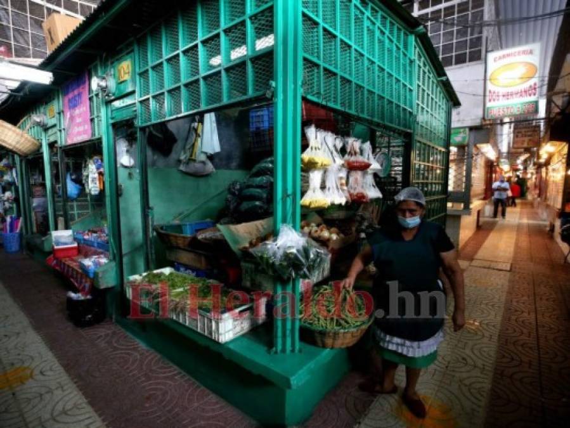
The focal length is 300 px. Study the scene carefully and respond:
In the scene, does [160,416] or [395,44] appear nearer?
[160,416]

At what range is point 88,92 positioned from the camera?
16.1 feet

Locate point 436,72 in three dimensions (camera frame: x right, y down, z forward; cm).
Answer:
(290, -271, 573)

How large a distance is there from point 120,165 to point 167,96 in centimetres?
222

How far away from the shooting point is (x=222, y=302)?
3.26 metres

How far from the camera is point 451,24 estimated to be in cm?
666

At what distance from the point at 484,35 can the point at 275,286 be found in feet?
46.8

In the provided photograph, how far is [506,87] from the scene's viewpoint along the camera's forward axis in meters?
10.3

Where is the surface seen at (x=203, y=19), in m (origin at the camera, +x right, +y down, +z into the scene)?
(-0.80, -1.91, 2.94)

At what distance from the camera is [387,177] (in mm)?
5289

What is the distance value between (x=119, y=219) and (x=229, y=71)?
299 cm

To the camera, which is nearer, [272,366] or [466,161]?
[272,366]

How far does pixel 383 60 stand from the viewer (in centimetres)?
383

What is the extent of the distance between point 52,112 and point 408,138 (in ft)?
22.9

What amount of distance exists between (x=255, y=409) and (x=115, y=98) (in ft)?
14.1

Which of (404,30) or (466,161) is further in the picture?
(466,161)

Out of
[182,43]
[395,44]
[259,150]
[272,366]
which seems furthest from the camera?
[259,150]

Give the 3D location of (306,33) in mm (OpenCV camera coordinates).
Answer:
(185, -1546, 2570)

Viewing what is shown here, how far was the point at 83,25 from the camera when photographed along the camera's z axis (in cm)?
380

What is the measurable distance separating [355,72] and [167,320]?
3.49m

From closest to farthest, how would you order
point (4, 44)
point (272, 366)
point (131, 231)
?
point (272, 366) → point (131, 231) → point (4, 44)

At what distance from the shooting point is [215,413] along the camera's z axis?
2818 mm

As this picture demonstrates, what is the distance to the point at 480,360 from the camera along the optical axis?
359cm
